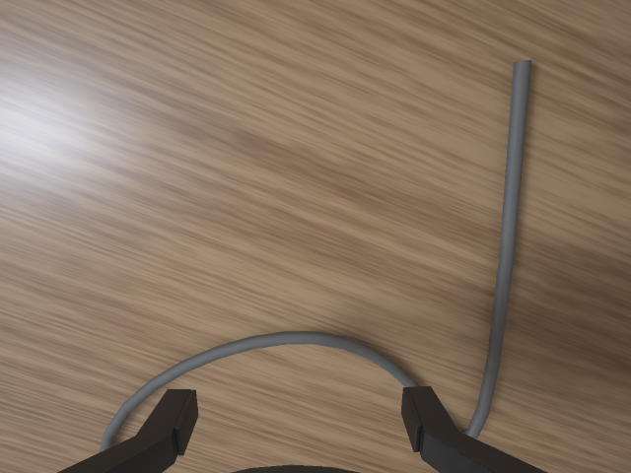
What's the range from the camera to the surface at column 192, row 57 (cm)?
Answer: The camera is 14.0 centimeters from the surface at column 192, row 57.
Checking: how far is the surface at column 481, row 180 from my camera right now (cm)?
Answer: The surface at column 481, row 180 sits about 15.2 centimeters away.
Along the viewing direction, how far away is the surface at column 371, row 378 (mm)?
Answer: About 182 millimeters.
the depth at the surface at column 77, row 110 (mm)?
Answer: I'd say 147 millimeters.
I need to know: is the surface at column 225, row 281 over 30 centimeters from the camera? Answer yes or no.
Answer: No
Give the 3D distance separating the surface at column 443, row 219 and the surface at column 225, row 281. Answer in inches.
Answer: 3.9 inches
